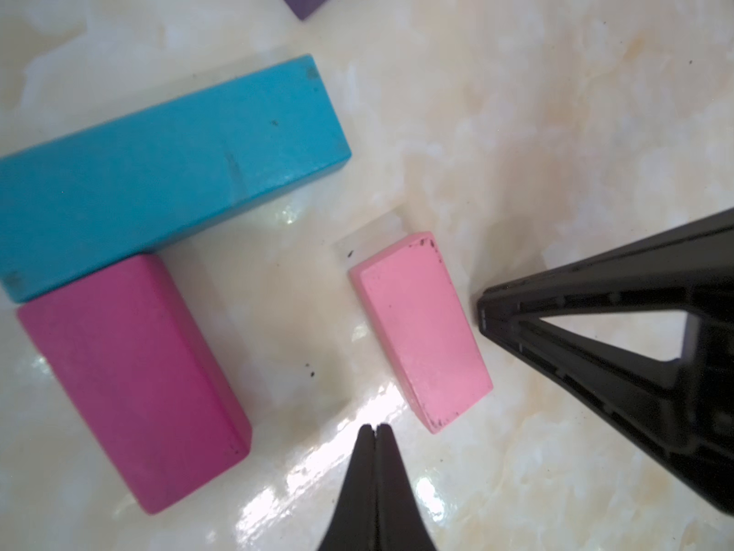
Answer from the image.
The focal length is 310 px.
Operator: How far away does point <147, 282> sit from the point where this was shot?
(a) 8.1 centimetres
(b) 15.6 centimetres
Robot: a
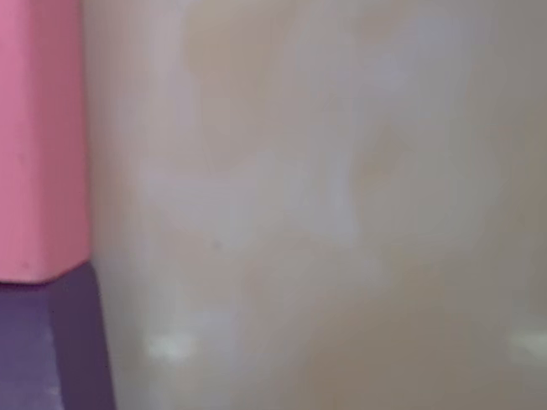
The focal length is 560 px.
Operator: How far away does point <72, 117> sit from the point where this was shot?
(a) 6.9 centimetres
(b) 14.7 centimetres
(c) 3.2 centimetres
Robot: a
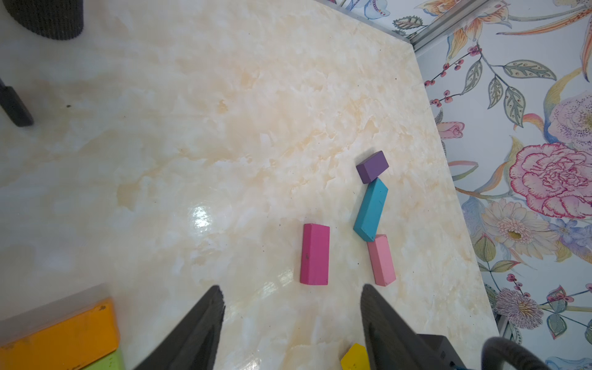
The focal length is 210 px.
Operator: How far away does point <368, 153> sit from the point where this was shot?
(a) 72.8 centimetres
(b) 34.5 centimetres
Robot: b
